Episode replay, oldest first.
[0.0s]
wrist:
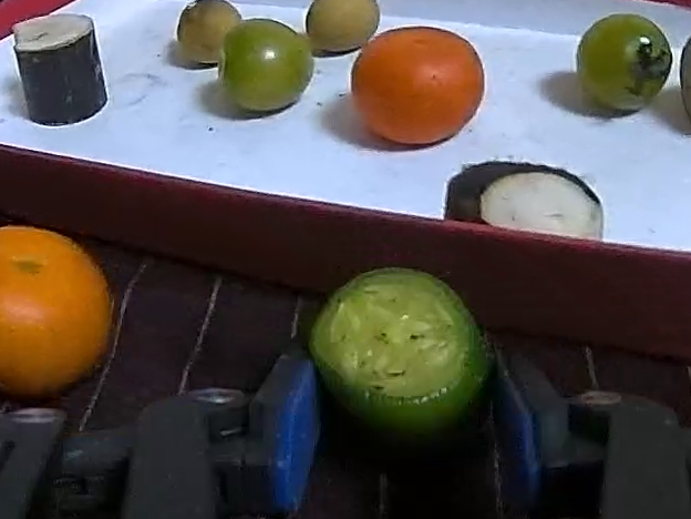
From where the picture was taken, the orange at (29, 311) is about 0.17 meters away.
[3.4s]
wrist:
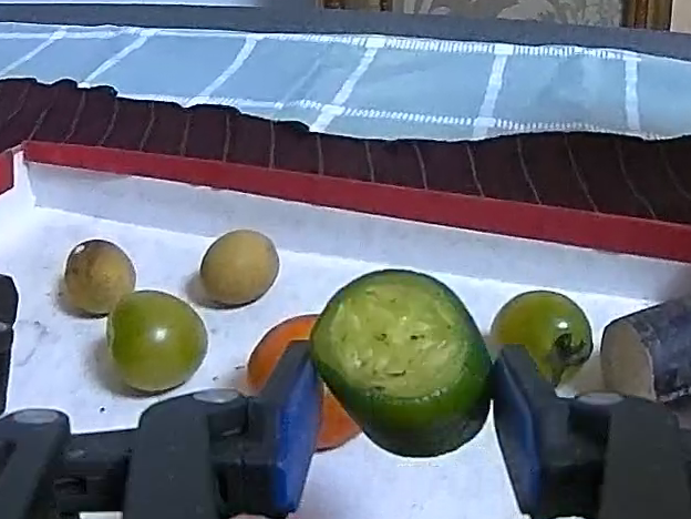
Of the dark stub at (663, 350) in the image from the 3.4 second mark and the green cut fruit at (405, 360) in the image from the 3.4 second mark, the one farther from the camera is the dark stub.
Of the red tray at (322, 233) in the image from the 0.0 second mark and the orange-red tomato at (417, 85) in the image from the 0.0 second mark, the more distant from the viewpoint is the orange-red tomato.
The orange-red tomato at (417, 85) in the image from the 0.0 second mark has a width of 0.04 meters.
